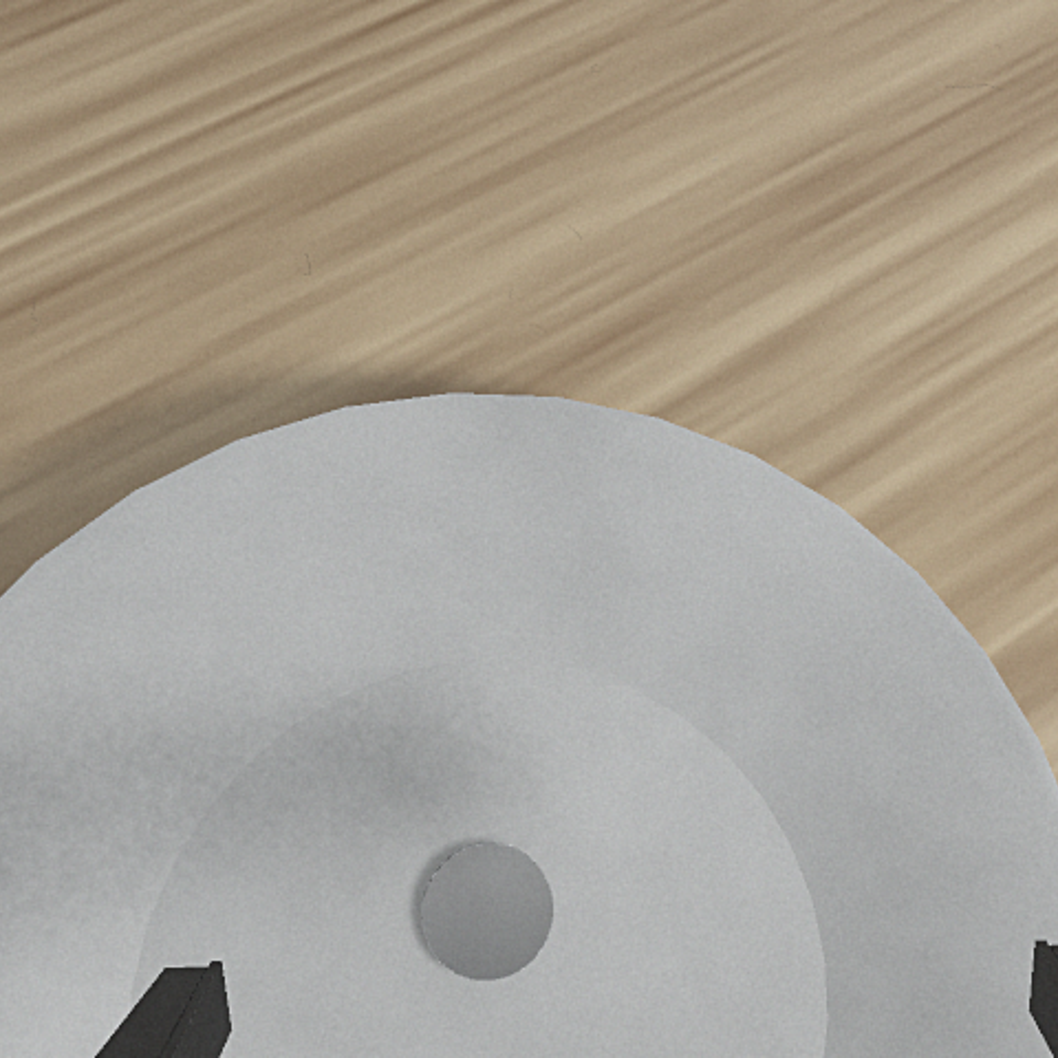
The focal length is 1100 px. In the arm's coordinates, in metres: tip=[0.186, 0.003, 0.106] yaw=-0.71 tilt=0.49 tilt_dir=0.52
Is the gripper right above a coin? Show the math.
Coin: at (488, 911)
Spot straight below the gripper: (571, 915)
Error right in the picture ≈ -0.016 m
Error up in the picture ≈ 0.002 m
Picture right, in the arm's axes = (cos(yaw), sin(yaw)) = (cos(-0.71), sin(-0.71)) = (0.758, -0.652)
Picture up, in the arm's axes = (-sin(yaw), cos(yaw)) = (0.652, 0.758)
Move = error right × picture right + error up × picture up = -0.016 × (0.758, -0.652) + 0.002 × (0.652, 0.758) = (-0.011, 0.012) m
Target = tip + move = (0.186, 0.003) + (-0.011, 0.012) = (0.175, 0.015) m
Length of the move = √((-0.011)² + 0.012²) = 0.016 m
Lined up (within 0.02 m)? 0.016 < 0.02, so yes
